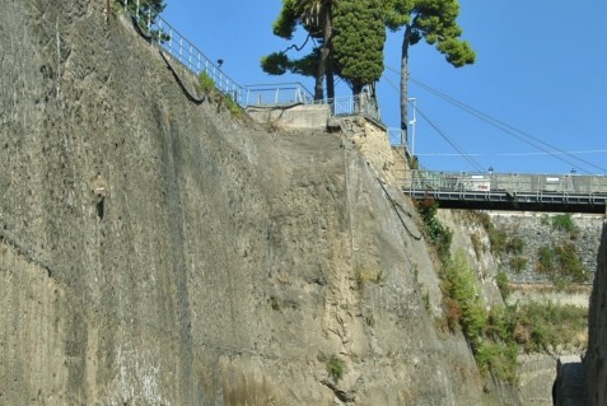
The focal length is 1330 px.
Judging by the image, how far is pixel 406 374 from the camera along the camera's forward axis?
114 ft

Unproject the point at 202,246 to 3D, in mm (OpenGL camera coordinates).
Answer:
(-1894, -815, -25127)

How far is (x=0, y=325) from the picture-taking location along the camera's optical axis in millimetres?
13732

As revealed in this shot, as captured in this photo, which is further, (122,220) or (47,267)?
(122,220)

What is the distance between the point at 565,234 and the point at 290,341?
27.8 metres

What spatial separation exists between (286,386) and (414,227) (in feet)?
42.0

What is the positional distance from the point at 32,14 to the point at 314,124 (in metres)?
18.6

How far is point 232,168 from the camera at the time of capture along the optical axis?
95.2ft

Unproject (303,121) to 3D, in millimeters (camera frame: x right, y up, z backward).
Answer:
(1, 2180, -35511)

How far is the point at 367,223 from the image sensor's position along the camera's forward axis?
34.7 metres

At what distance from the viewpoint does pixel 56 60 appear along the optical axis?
17878mm

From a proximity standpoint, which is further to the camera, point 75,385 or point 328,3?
point 328,3

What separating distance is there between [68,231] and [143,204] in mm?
4192

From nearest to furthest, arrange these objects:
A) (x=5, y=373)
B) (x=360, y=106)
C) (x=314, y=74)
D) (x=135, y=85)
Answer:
1. (x=5, y=373)
2. (x=135, y=85)
3. (x=360, y=106)
4. (x=314, y=74)

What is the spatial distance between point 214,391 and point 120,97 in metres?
5.97

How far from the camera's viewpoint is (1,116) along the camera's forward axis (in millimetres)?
15060

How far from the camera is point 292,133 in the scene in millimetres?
34462

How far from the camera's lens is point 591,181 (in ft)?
160

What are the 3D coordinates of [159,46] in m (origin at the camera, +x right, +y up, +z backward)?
(-2.63, 2.87, -24.33)

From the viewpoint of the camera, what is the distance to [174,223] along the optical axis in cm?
2291

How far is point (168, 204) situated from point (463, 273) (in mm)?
23321

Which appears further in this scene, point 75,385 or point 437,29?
point 437,29

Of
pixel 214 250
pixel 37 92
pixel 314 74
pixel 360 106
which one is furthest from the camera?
pixel 314 74
